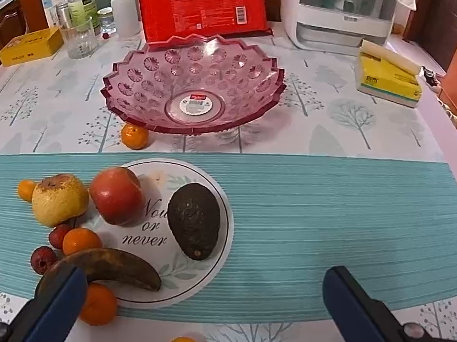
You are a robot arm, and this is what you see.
With the brown banana as the goal, is the required motion of the dark avocado to the left or to the right in the image?
left
Which way, left or right, should the dark avocado be dragged across the image to reach the yellow pear?
left
Answer right or left: where is the red apple relative to the dark avocado in the photo?
left
Down or up in the picture: which way must the brown banana go to end up at the yellow pear?
up
Hey, quick question: would the dark avocado be narrow enough for the gripper if the fingers open to 3 cm?
no
Is the red apple narrow enough for the jaws at an opening of 7.4 cm?
yes
